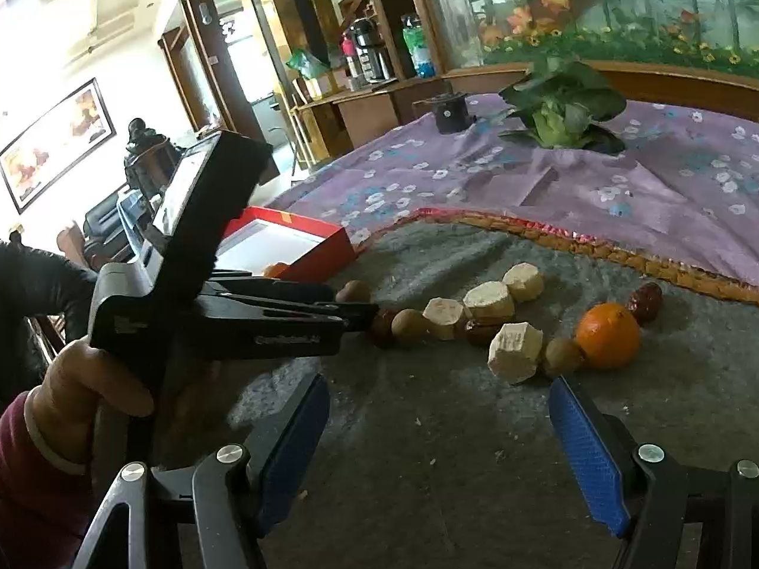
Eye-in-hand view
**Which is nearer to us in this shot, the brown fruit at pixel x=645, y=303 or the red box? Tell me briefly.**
the brown fruit

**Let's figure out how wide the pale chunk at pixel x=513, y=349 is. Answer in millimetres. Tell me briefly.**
About 25 mm.

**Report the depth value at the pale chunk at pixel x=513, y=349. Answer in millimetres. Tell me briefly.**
Estimated at 174 mm.

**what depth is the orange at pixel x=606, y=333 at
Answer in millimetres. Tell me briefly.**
Depth: 163 mm.

